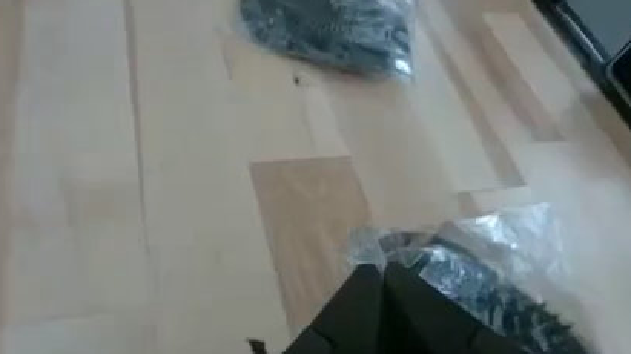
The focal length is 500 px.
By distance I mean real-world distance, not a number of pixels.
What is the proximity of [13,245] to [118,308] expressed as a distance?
0.139ft

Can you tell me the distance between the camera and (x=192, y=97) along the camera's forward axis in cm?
22.7

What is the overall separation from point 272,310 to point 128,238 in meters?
0.058

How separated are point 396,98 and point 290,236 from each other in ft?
0.342

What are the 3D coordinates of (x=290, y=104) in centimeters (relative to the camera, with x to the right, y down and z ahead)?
(-1.1, -3.4, 23.8)

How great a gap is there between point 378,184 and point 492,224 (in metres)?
0.055

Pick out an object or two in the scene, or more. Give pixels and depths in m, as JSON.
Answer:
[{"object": "disc itself", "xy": [504, 310], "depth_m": 0.191}]

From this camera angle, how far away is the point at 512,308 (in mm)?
193

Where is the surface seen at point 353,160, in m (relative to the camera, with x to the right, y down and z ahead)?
(0.018, -0.008, 0.227)

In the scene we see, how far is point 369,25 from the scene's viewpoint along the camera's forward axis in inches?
10.89

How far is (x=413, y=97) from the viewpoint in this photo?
0.263 meters

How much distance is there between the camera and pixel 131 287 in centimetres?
17.0

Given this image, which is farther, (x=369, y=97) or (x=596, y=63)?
(x=596, y=63)

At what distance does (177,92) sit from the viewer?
227 millimetres

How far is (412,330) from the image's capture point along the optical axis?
0.075 metres

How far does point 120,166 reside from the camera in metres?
0.197

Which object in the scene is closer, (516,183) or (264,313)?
(264,313)

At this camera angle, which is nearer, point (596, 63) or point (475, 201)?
point (475, 201)
